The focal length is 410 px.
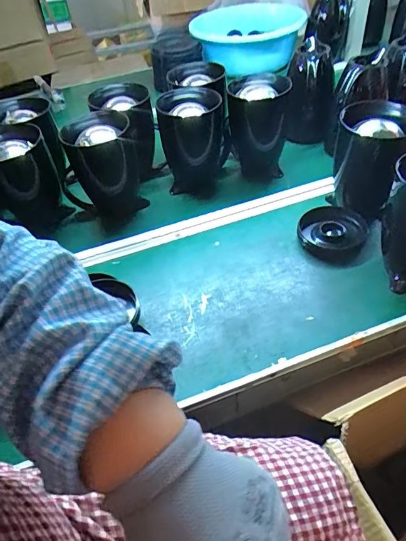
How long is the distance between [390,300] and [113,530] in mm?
511

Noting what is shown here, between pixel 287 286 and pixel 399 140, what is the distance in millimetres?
303

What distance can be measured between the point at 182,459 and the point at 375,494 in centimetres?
72.2

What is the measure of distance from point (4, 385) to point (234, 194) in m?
0.84

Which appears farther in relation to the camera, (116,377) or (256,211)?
(256,211)

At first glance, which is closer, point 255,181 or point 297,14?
point 255,181

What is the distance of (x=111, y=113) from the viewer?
79.5cm

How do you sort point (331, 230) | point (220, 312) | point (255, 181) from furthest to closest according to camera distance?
point (255, 181)
point (331, 230)
point (220, 312)

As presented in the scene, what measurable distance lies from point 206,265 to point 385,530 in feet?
1.51

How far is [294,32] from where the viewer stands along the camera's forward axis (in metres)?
1.31

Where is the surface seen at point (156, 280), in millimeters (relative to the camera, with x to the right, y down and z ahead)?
(-83, 18, 724)

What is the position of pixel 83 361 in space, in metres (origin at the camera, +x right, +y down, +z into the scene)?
(-0.063, 0.048, 0.214)

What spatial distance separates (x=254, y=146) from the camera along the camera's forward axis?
37.14 inches

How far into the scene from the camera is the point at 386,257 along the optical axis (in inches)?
27.03

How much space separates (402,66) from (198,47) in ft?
2.10

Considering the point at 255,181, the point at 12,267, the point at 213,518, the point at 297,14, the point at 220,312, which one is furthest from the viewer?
the point at 297,14

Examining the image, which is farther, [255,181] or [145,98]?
[255,181]

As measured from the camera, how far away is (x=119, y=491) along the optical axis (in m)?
0.20

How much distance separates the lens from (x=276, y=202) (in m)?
0.85

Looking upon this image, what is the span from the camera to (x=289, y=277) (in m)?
0.71

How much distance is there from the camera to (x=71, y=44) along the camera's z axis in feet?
5.77

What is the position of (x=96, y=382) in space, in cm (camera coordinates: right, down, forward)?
(-5.4, 5.7, 20.4)

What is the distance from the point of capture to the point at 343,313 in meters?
0.65
